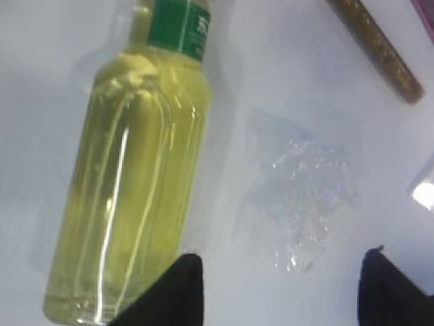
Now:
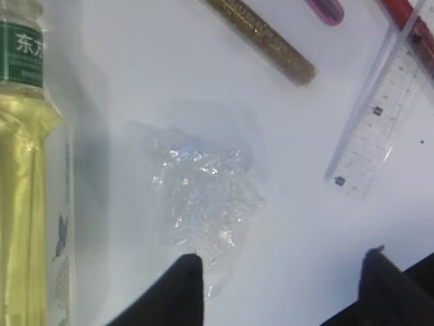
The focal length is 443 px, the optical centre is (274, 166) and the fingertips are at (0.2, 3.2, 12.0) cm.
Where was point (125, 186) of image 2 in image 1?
[237, 162]
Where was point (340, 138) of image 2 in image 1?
[430, 157]
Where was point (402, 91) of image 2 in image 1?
out of view
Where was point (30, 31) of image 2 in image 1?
[204, 14]
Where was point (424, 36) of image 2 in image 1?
out of view
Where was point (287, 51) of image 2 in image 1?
[404, 71]
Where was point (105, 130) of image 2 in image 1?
[232, 112]
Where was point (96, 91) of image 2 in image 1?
[232, 76]
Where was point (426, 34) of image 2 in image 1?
out of view
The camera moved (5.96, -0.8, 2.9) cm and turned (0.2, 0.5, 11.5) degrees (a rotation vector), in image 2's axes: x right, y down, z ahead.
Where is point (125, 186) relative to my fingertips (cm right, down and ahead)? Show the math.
In image 1: (237, 162)
Lens distortion: small
With the camera's turn undone = (237, 162) rotated by (-0.2, -0.5, -11.5) degrees = (233, 171)
Shift in x = 233 - 125 = 108 px
Pixels from centre = 233 - 274 = -41 px
Depth = (focal length * move right - pixels from centre * move ahead) / shift = (443 * 5.96 - (-41) * 2.9) / 108 = (2640.28 - (-118.9)) / 108 = 2759.18 / 108 = 25.5 cm
Right of the camera = (x - centre x) * depth / focal length = (125 - 274) * 25.5 / 443 = -8.6 cm
Down from the camera = (y - centre y) * depth / focal length = (186 - 166) * 25.5 / 443 = 1.2 cm
From the fingertips = (right, down, depth) - fingertips = (-8.6, 1.2, 25.5) - (0.2, 3.2, 12.0) = (-8.8, -2.0, 13.5) cm
Would the fingertips close on that exact spot? no
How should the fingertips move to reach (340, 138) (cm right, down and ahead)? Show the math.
In image 1: (430, 157)
Lens distortion: small
With the camera's turn undone = (430, 157) rotated by (-0.2, -0.5, -11.5) degrees = (421, 128)
Shift in x = 421 - 340 = 81 px
Pixels from centre = 421 - 274 = 147 px
Depth = (focal length * move right - pixels from centre * move ahead) / shift = (443 * 5.96 - 147 * 2.9) / 81 = (2640.28 - 426.3) / 81 = 2213.98 / 81 = 27.3 cm
Right of the camera = (x - centre x) * depth / focal length = (340 - 274) * 27.3 / 443 = 4.1 cm
Down from the camera = (y - centre y) * depth / focal length = (138 - 166) * 27.3 / 443 = -1.7 cm
From the fingertips = (right, down, depth) - fingertips = (4.1, -1.7, 27.3) - (0.2, 3.2, 12.0) = (3.9, -4.9, 15.3) cm
Would the fingertips close on that exact spot? no
